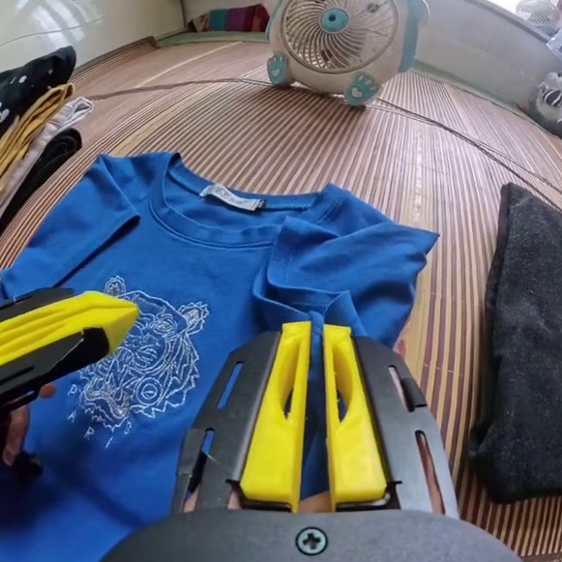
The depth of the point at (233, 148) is 36.2 cm.
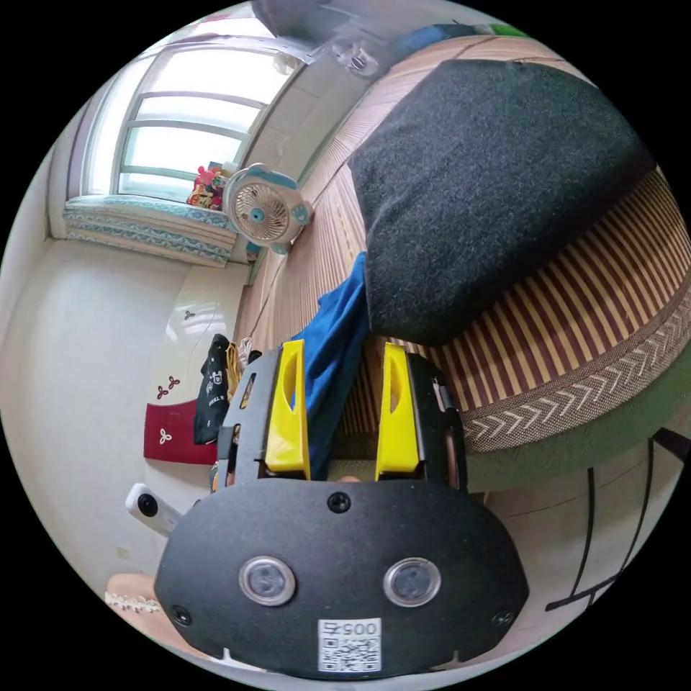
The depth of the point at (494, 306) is 12.5 cm.
